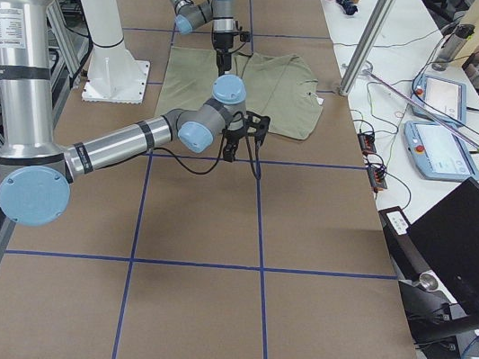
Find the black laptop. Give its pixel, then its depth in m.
(443, 246), 0.897 m
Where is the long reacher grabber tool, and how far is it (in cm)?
(368, 70), 168.6 cm
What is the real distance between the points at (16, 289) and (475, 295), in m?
1.253
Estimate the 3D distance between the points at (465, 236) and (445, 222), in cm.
5.5
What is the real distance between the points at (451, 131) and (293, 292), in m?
1.057
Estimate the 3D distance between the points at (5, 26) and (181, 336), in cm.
82.2
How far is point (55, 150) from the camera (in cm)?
61.7
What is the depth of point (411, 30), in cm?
189.7
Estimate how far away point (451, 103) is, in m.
1.525
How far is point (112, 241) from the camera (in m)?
1.055
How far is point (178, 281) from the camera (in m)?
0.980
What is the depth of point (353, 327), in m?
0.912
